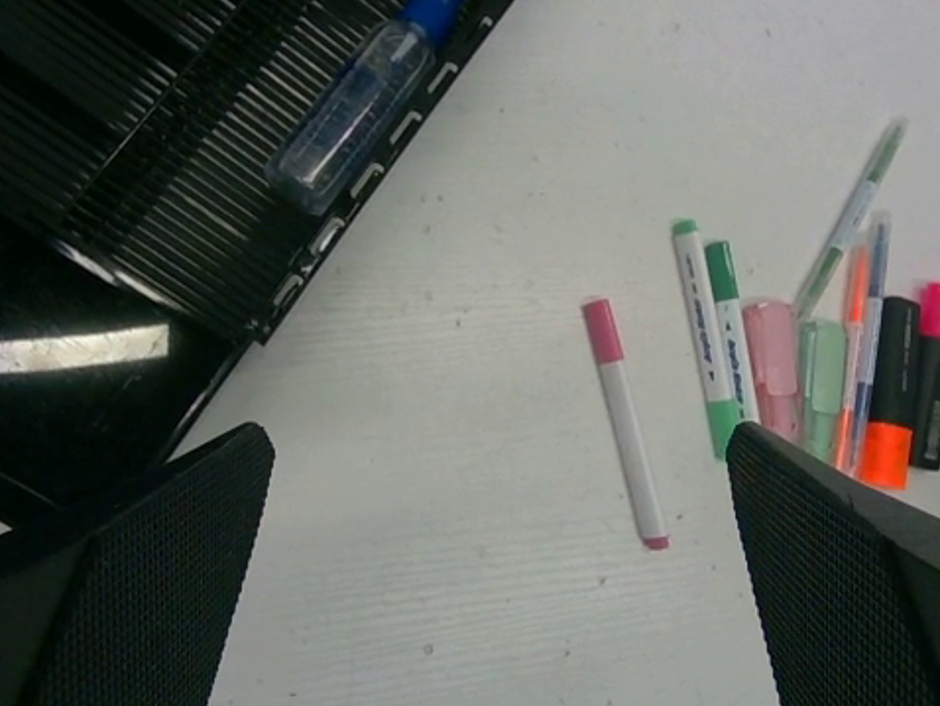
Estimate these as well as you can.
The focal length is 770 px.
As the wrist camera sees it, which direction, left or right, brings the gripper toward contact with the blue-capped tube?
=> left
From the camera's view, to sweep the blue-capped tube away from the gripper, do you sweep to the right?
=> no
